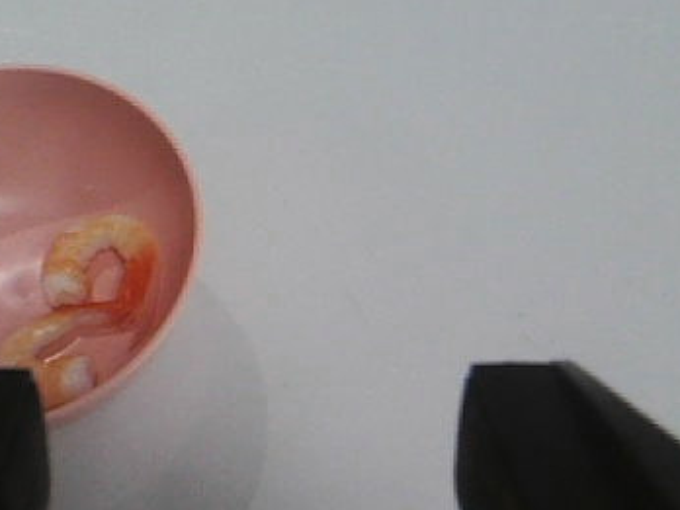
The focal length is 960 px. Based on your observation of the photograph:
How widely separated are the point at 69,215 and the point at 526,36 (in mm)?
216

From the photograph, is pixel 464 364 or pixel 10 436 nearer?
pixel 10 436

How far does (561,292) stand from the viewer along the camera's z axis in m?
0.376

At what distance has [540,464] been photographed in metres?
0.099

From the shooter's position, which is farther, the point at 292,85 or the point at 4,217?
the point at 292,85

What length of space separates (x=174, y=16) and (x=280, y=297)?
0.146m

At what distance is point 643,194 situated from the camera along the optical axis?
0.399 metres

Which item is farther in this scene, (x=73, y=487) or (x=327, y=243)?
(x=327, y=243)

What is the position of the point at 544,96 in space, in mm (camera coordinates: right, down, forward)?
(86, -68, 418)

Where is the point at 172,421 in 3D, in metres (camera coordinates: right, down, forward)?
(-0.059, 0.058, 0.339)

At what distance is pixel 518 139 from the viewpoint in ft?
1.335

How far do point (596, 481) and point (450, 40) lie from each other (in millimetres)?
353

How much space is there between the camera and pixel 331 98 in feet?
1.340

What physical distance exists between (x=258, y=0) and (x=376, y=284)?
5.86 inches

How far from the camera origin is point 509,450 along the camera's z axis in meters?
0.101

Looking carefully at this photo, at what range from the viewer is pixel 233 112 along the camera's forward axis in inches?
15.79

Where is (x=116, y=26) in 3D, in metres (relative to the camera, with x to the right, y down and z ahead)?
(-0.100, -0.102, 0.417)

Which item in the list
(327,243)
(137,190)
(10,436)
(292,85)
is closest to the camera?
(10,436)

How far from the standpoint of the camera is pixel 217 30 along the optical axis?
42.1 centimetres

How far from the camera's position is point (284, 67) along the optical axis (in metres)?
0.414

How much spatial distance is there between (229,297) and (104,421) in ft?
0.210

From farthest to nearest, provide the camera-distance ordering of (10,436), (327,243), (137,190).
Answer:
(327,243) → (137,190) → (10,436)

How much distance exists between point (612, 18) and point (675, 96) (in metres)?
0.047
